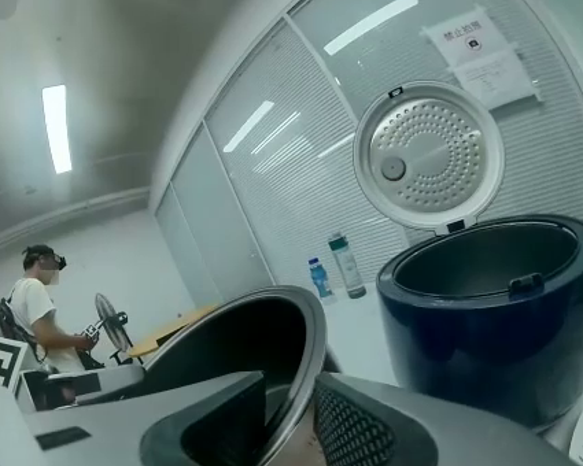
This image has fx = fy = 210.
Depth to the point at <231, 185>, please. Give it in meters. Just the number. 1.77
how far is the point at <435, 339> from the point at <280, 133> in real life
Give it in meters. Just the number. 1.42
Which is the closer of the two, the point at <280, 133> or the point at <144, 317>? point at <280, 133>
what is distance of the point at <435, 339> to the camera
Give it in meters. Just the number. 0.14
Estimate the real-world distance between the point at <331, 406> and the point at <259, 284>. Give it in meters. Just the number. 1.86
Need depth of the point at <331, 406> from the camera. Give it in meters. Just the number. 0.08
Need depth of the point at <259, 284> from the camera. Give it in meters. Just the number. 1.87
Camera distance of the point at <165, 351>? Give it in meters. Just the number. 0.19
